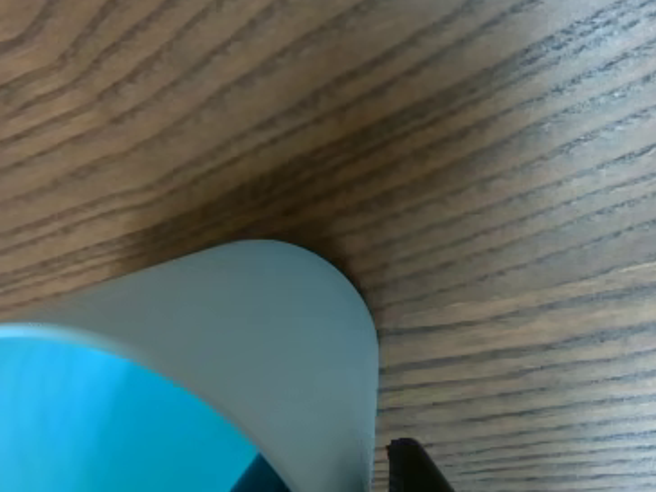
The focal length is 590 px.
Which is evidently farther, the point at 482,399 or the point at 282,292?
the point at 482,399

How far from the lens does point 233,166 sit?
148 millimetres

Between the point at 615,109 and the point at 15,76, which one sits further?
the point at 15,76

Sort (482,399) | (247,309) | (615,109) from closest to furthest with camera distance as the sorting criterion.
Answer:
(247,309)
(615,109)
(482,399)

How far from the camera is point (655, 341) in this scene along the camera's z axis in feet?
0.438

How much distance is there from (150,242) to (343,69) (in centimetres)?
6.9

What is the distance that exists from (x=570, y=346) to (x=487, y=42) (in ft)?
0.242

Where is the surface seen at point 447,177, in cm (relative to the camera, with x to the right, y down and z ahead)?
(2.8, -1.6, 13.6)

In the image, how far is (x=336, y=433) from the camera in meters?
0.085

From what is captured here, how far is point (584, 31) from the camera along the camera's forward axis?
0.398ft

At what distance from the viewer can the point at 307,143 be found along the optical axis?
14.2 centimetres

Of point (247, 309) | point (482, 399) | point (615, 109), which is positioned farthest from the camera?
point (482, 399)

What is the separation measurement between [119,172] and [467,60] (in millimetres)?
93

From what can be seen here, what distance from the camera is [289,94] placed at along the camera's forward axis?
0.140m

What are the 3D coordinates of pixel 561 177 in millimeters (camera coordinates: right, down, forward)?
(52, -15, 130)

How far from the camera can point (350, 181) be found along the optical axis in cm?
14.2

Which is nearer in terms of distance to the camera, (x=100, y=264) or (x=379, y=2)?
(x=379, y=2)

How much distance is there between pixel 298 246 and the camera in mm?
149

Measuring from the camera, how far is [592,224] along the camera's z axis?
5.14 inches

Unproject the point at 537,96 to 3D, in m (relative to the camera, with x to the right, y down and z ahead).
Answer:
(0.046, -0.033, 0.127)

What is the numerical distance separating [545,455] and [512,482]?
1.2 cm

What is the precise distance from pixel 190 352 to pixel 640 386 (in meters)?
0.114

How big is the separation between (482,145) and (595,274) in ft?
0.131
